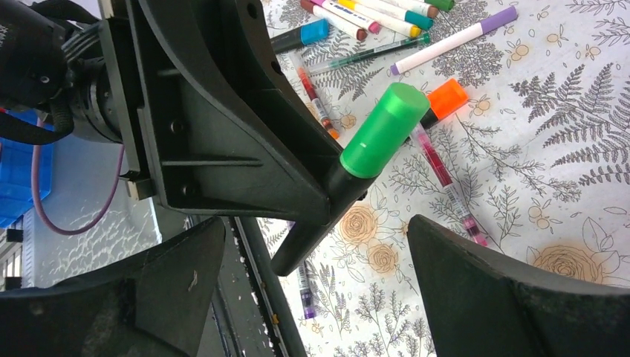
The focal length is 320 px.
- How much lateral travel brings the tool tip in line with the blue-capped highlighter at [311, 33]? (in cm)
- Something like 0.8 cm left.
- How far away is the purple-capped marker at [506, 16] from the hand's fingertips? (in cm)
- It's 29.1 cm.
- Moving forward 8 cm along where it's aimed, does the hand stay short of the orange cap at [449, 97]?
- yes
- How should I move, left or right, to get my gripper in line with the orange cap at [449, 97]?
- From what I can see, right.
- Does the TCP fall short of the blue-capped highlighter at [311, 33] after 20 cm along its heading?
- yes
